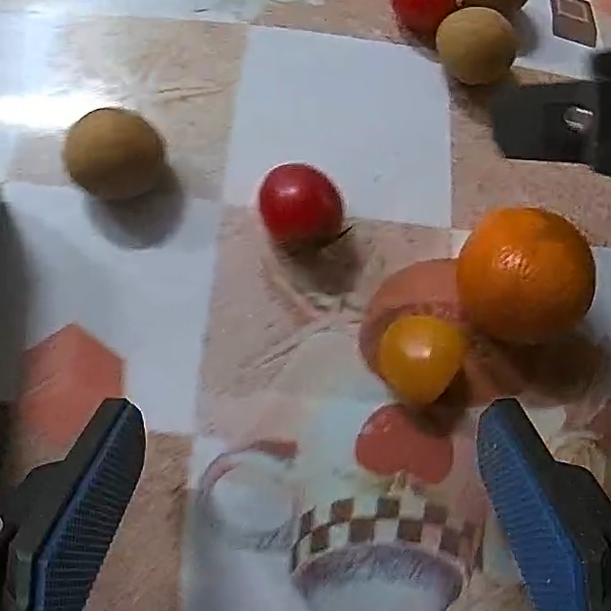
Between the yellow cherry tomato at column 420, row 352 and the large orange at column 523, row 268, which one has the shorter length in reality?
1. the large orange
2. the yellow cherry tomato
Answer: 2
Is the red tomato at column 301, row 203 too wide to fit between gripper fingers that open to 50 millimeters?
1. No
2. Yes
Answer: 1
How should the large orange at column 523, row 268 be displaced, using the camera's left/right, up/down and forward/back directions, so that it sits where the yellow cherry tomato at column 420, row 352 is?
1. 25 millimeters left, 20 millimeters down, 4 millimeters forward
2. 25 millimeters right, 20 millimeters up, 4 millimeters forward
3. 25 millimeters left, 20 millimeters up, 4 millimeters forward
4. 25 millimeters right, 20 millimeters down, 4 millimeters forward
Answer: 1
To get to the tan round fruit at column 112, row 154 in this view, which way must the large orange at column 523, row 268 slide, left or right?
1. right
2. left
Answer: 2
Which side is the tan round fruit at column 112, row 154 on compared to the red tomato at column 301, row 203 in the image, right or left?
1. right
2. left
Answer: 2
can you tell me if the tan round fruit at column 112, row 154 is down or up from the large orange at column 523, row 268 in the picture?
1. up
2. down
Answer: 1
